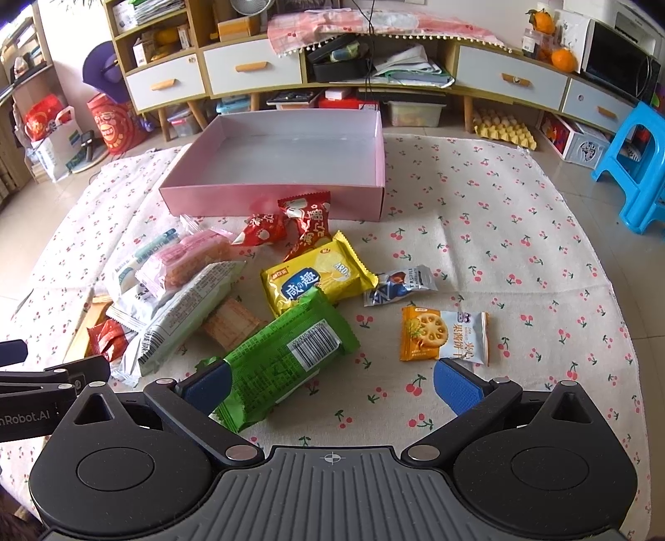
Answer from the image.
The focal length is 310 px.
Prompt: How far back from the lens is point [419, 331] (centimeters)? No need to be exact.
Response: Depth: 23 cm.

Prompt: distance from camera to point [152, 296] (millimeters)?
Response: It's roughly 225 mm from the lens.

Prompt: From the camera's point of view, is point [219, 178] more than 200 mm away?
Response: Yes.

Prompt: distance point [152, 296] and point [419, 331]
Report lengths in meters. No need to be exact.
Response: Best guess: 0.22 m.

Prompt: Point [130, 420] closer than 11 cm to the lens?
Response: Yes.

